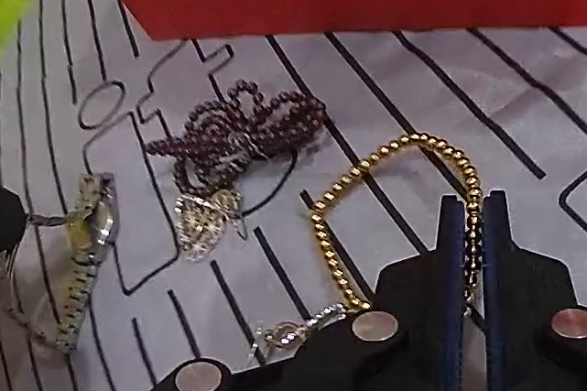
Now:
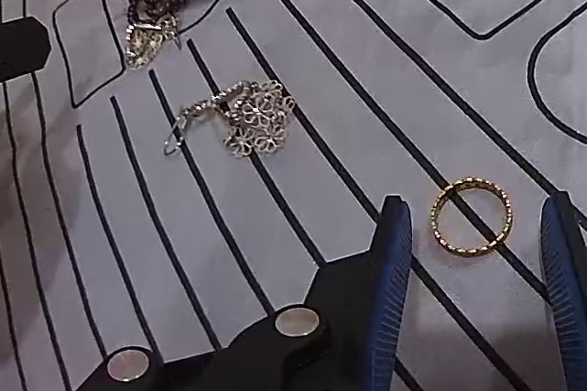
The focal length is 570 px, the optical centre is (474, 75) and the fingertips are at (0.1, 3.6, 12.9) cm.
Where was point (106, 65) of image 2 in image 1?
[156, 242]
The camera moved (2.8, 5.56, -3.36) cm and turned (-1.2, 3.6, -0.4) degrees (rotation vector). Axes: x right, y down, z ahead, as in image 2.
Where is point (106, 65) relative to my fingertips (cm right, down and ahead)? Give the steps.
In image 1: (156, 242)
Lens distortion: too large to triangulate
Estimated depth ≈ 19.0 cm
Right of the camera ≈ -14.5 cm
Down from the camera ≈ -0.4 cm
Offset = (right, down, depth) - fingertips = (-14.5, -0.4, 19.0) - (0.1, 3.6, 12.9) = (-14.6, -4.0, 6.1) cm
Between the fingers? no
